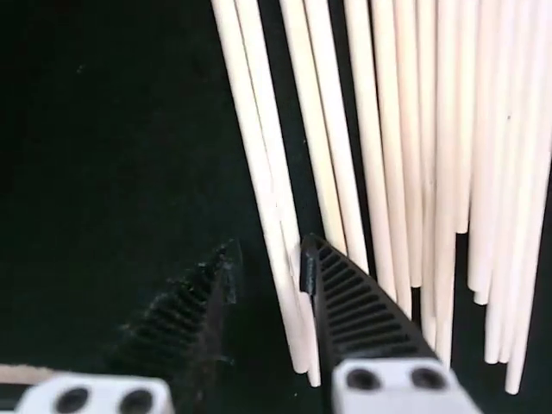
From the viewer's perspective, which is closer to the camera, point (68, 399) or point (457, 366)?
point (68, 399)

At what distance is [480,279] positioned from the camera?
0.138 metres

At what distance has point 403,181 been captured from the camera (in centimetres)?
12.4

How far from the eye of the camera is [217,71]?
0.108 metres

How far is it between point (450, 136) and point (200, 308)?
0.089 metres

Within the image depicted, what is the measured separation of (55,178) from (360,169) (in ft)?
0.293

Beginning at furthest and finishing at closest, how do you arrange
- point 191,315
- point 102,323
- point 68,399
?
1. point 102,323
2. point 191,315
3. point 68,399

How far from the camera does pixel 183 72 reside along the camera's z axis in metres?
0.107

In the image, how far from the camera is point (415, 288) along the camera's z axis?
141mm

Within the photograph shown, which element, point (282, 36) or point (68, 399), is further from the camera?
point (282, 36)

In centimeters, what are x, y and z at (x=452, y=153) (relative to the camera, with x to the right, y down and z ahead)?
(5.6, -1.5, 12.2)

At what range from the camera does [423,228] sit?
132 millimetres

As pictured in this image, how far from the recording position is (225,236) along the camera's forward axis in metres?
0.123

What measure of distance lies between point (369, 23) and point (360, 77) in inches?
0.56

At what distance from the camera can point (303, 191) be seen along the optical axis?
0.122 meters

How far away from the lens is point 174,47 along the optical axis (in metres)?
0.105

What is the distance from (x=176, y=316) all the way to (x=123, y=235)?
1.36 inches

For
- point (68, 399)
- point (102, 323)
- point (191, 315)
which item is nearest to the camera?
point (68, 399)

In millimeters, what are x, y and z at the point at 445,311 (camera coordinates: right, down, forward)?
(62, 39, 141)

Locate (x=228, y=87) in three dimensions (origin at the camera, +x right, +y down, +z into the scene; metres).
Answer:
(-0.012, -0.032, 0.110)

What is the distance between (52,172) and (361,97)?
0.295 feet

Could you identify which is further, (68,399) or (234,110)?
(234,110)

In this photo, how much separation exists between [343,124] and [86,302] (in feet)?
0.315
